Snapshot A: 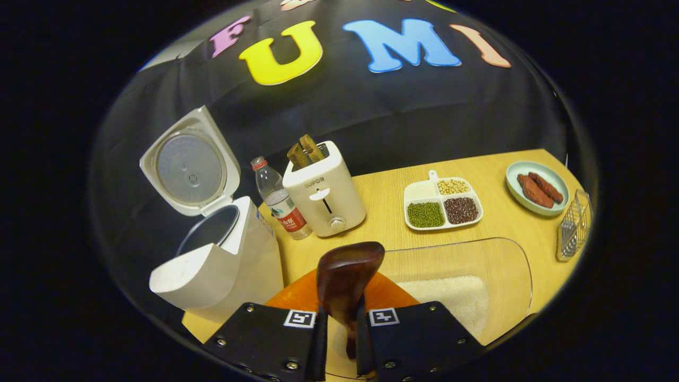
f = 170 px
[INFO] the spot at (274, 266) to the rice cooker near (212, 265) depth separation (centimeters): 13.8
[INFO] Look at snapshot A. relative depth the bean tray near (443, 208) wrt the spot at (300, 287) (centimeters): 20.4
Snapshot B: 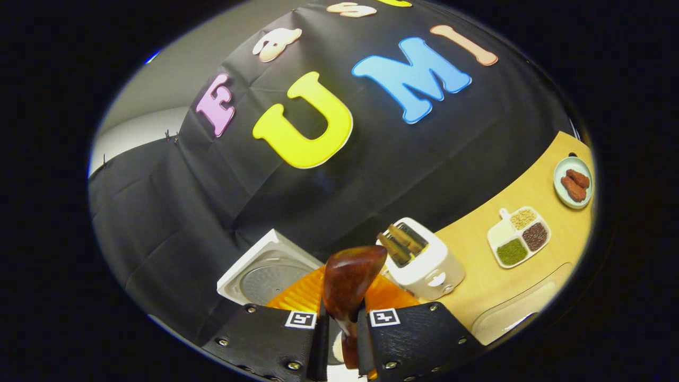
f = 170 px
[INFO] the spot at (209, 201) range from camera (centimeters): 70.5
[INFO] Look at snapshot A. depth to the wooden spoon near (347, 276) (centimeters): 6.7
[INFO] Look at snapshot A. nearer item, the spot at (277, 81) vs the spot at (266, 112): spot at (277, 81)
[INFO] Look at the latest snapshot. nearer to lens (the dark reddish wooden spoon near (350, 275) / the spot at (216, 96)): dark reddish wooden spoon near (350, 275)
